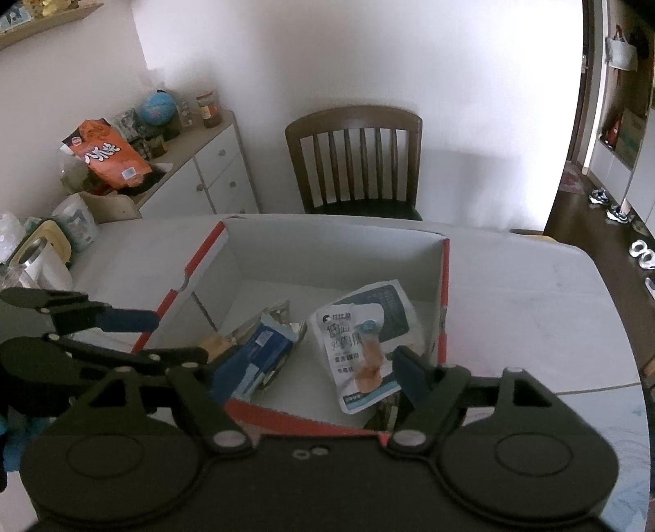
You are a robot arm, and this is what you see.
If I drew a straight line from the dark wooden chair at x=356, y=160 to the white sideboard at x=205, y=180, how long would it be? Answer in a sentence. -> Going straight from the dark wooden chair at x=356, y=160 to the white sideboard at x=205, y=180 covers 527 millimeters.
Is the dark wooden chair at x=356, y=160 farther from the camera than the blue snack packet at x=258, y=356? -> Yes
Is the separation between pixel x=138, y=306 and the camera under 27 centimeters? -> No
